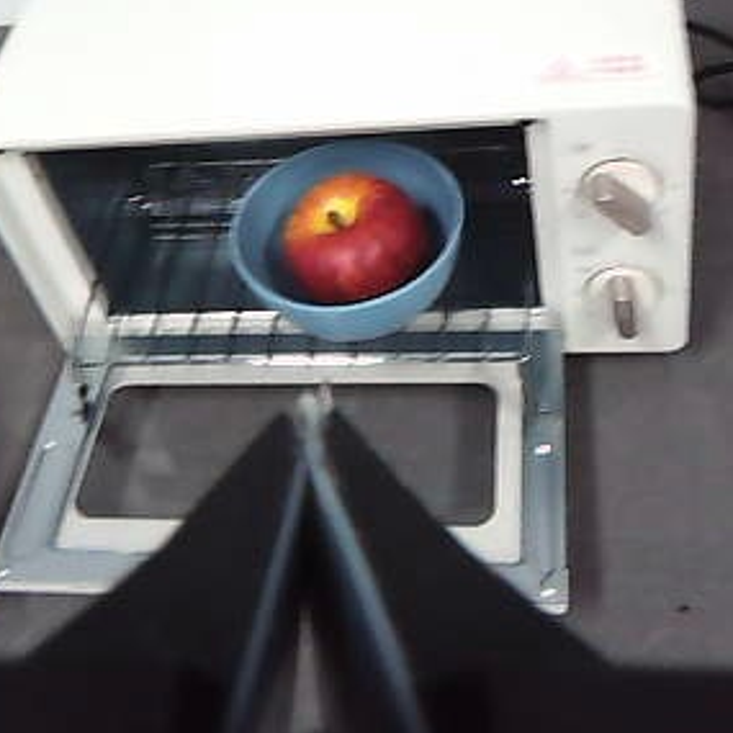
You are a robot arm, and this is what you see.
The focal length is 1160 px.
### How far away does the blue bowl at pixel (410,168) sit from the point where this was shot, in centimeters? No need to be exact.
58 centimeters

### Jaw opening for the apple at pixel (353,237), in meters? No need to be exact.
0.07 meters

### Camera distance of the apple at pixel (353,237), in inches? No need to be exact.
22 inches

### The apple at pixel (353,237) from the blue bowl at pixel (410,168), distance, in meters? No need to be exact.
0.05 meters

